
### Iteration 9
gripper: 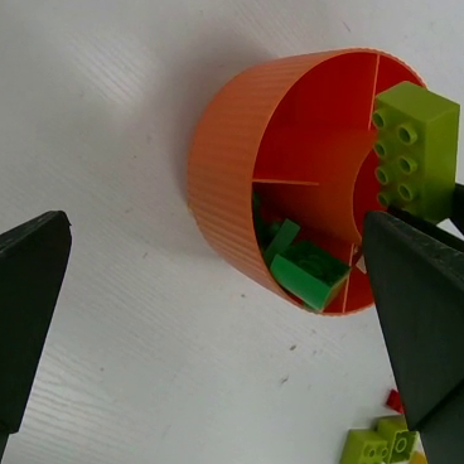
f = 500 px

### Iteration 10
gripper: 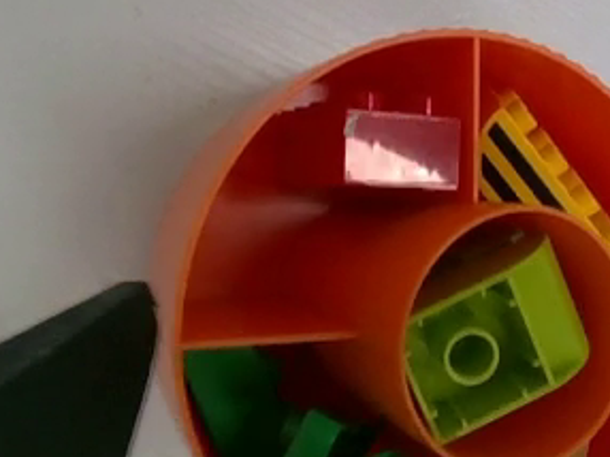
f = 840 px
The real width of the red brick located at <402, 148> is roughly 0.7 inches.
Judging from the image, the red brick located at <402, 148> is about 1.1 inches long.
